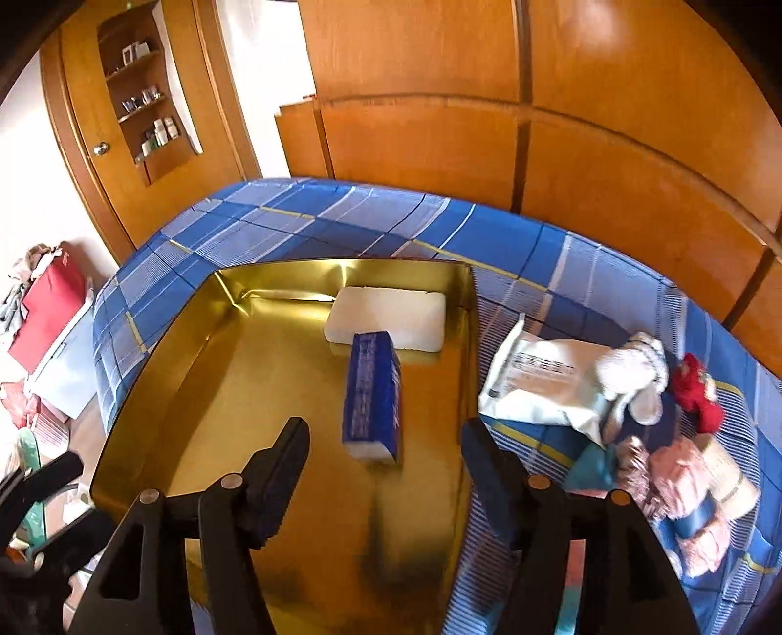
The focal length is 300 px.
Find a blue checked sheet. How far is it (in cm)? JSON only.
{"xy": [574, 287], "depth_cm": 26.8}
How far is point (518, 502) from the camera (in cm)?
6.7
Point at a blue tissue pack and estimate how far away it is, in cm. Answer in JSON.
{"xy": [370, 415], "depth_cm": 15.6}
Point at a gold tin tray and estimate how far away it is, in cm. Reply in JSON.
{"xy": [362, 554], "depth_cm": 15.5}
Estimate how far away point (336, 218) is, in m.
0.41
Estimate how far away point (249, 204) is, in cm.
52.4
